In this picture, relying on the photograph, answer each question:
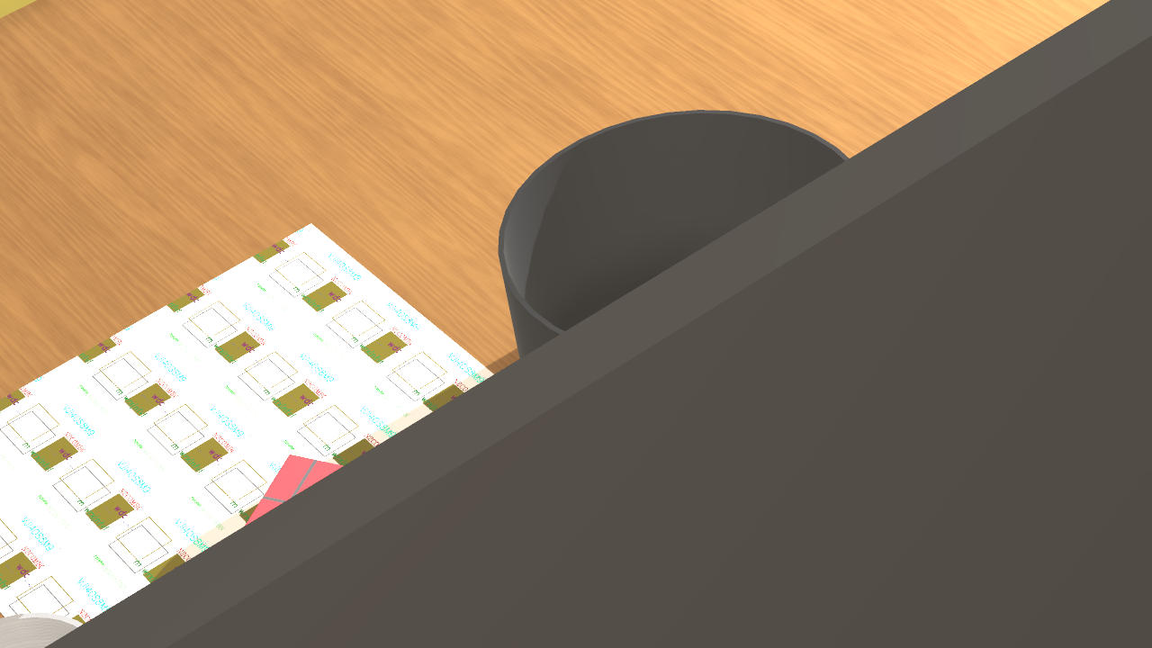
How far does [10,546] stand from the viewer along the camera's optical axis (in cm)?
136.1

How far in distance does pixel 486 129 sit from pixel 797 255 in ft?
3.086

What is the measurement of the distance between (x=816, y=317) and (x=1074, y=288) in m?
0.113

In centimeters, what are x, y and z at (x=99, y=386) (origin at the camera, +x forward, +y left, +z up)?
(144.8, 27.4, -3.6)

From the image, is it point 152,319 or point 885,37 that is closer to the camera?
point 152,319

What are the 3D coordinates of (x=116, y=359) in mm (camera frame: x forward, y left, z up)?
(1464, 267, -21)

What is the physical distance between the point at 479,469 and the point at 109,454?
0.820 meters

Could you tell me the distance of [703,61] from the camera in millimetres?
1614

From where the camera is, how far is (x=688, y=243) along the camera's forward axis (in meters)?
1.450

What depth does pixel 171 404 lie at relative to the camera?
1.430 m

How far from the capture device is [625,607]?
690mm

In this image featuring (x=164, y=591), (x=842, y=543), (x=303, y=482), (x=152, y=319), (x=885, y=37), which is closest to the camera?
(x=164, y=591)

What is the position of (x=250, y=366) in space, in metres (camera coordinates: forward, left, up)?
(1.447, 0.187, -0.025)

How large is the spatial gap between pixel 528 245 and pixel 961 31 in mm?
386

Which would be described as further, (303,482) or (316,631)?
(303,482)

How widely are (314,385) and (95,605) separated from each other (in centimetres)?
18.6

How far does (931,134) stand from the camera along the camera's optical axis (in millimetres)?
690

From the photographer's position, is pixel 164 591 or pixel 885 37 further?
pixel 885 37

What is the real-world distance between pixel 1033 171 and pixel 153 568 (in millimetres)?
742

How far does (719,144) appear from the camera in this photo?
4.594ft

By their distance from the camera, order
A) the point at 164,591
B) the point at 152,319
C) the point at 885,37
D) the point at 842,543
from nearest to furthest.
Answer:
the point at 164,591, the point at 842,543, the point at 152,319, the point at 885,37

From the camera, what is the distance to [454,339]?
1.445 metres

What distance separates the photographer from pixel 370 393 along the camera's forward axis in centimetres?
141.9
